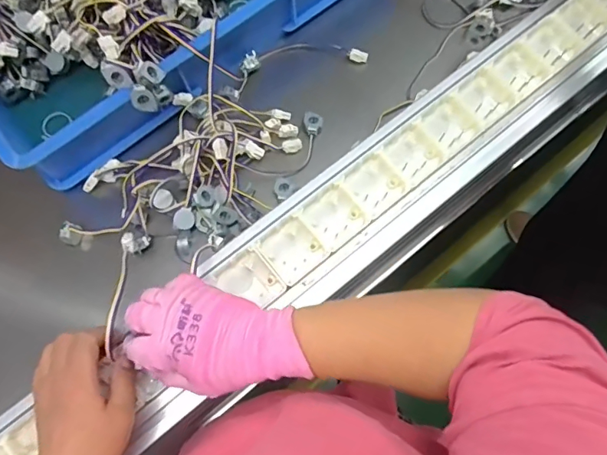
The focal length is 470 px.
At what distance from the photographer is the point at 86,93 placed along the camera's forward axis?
671 millimetres

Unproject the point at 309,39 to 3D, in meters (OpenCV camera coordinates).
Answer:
(0.010, -0.275, 0.702)

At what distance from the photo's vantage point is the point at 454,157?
1.524 feet

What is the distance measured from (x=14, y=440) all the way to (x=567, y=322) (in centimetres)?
43.3

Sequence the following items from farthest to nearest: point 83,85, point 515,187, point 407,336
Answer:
point 515,187, point 83,85, point 407,336

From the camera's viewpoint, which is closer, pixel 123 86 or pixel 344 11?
pixel 123 86

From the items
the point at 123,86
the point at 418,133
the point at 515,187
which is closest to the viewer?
the point at 418,133

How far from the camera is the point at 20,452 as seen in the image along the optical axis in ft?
1.297

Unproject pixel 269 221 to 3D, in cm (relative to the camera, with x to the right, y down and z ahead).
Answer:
(-3.2, -0.5, 45.1)

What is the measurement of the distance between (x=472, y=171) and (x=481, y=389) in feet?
0.856

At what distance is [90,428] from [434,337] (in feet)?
0.848

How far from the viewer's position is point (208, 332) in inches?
13.64

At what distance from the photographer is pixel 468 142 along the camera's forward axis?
46.9cm

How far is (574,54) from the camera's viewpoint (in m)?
0.495

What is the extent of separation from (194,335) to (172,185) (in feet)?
0.946

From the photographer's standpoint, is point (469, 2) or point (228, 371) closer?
point (228, 371)

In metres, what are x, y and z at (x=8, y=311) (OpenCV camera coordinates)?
(-0.500, 0.144, 0.829)

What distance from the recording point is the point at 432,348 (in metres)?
0.331

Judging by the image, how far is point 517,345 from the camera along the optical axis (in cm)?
26.5

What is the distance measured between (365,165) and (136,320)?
249 millimetres

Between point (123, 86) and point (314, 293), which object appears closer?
point (314, 293)

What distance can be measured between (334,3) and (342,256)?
436mm

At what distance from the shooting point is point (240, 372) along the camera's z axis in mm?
350
